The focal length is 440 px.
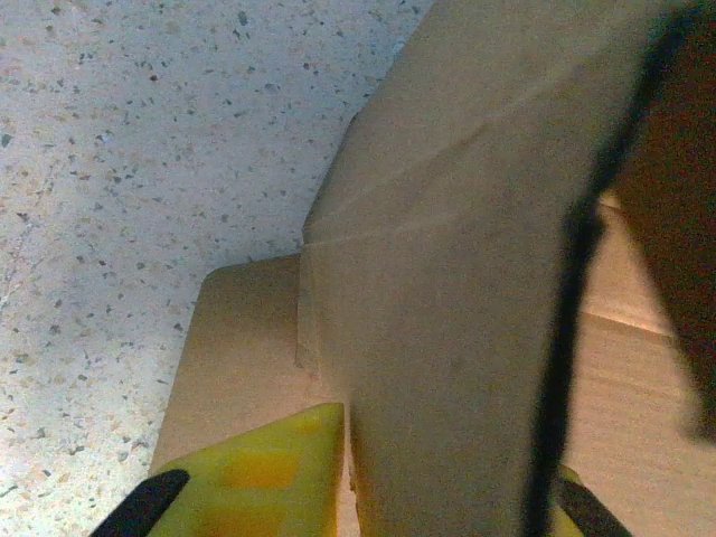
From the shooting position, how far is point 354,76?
6.95 inches

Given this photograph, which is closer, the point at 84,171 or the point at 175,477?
the point at 175,477

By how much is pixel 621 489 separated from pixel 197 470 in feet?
0.66

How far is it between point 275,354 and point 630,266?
0.523 feet

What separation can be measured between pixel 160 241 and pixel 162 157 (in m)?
0.03

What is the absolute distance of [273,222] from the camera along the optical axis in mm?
169

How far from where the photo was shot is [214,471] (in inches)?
2.49

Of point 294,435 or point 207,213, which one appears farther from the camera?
point 207,213

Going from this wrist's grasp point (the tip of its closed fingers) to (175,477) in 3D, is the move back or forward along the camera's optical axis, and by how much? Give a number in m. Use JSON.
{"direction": "back", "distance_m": 0.032}

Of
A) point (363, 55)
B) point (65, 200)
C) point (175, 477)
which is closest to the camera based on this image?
point (175, 477)

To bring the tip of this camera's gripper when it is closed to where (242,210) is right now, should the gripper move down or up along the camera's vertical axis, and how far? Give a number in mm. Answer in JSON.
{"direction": "up", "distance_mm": 56}

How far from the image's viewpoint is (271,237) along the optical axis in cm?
16.9

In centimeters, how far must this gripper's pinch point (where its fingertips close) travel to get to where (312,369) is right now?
7.8

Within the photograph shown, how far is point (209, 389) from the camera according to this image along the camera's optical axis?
16.4cm

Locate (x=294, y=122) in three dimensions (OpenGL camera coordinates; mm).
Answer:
(-25, 57, -171)

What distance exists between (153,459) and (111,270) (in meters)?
0.07

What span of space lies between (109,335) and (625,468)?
22.2 cm

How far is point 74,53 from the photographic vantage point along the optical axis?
0.15 meters

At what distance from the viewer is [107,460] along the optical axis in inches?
6.16

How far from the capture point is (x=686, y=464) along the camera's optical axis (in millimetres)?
196

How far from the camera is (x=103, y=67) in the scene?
15.6 centimetres

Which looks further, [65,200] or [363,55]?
[363,55]

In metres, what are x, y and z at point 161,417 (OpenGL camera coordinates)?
(-0.073, -0.056, -0.160)

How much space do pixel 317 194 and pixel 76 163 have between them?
8.7 centimetres

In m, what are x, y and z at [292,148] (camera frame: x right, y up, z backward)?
(-0.026, 0.047, -0.171)

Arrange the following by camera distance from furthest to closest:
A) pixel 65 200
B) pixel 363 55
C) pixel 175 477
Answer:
1. pixel 363 55
2. pixel 65 200
3. pixel 175 477

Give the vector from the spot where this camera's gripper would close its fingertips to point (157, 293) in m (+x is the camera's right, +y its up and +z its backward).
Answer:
(-0.075, 0.025, -0.067)
